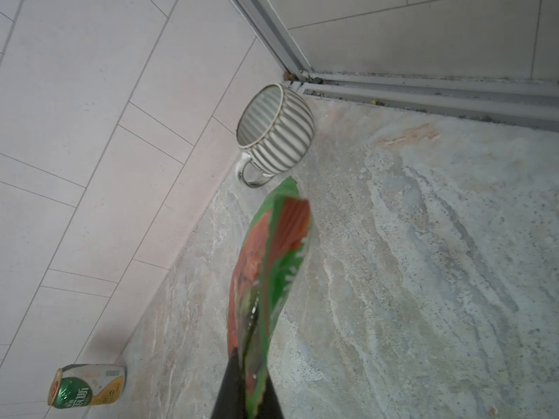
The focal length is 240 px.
- Would you say point (200, 193) or point (391, 139) is farther from the camera? Return JSON.
- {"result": "point (200, 193)"}
- Distance, point (365, 26) to point (200, 193), in millimeters? No need to be exact. Return JSON.
- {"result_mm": 350}
- How far from the camera would you say point (318, 104) is, in millimeters? No need to be exact. Return JSON.
- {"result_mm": 362}
- If you stretched a string from point (391, 139) straight to point (297, 106), how long would it be, in millimeters? No need to be exact. Return JSON.
- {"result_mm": 111}
- camera to point (44, 174) distance pls
Report lengths in millimeters. No need to be exact. Return JSON.
- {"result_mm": 306}
- Between point (44, 174) and point (327, 191), what's the distance, in millimeters? No need to be exact. Return JSON.
- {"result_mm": 407}
- How far into the scene is point (297, 106), counting from the camera, in millimeters? No need to be exact. Return JSON.
- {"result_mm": 299}
